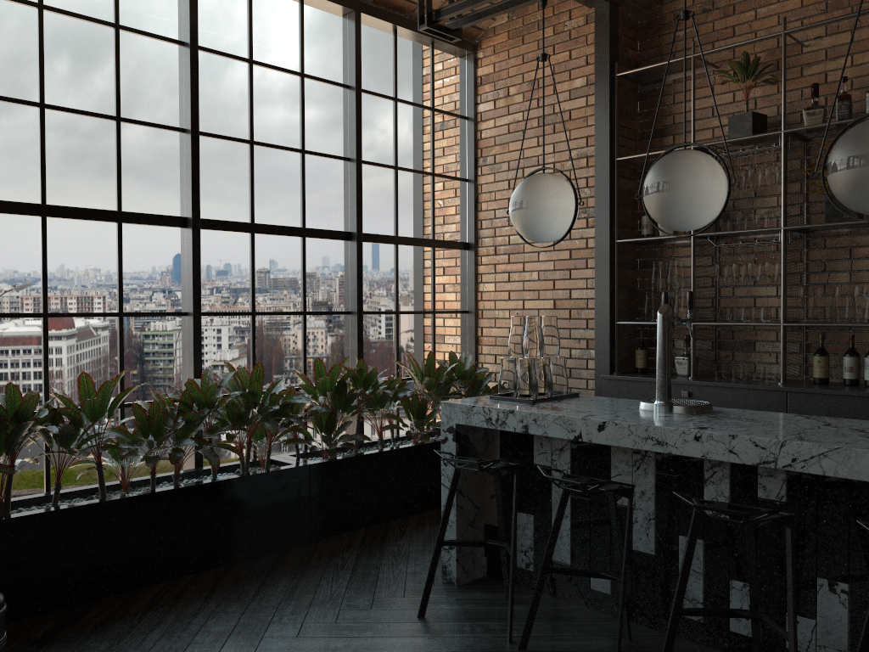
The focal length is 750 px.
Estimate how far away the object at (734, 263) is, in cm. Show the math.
Opposite edges: (734, 248), (734, 282)
True size ≈ 22.6 cm
Size in the image = 282 − 248 = 34 px
Depth = focal length × true size ÷ size in the image = 750 × 22.6 ÷ 34 = 498.5 cm
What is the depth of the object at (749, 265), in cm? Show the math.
Opposite edges: (755, 242), (750, 281)
True size ≈ 25.3 cm
Size in the image = √((755 − 750)² + (281 − 242)²) = 39 px
Depth = focal length × true size ÷ size in the image = 750 × 25.3 ÷ 39 = 486.5 cm
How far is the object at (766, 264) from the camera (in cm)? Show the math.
Opposite edges: (768, 241), (768, 282)
True size ≈ 25.6 cm
Size in the image = 282 − 241 = 41 px
Depth = focal length × true size ÷ size in the image = 750 × 25.6 ÷ 41 = 468.3 cm
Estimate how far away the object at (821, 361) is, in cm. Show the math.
Opposite edges: (821, 332), (821, 384)
True size ≈ 31.1 cm
Size in the image = 384 − 332 = 52 px
Depth = focal length × true size ÷ size in the image = 750 × 31.1 ÷ 52 = 448.6 cm
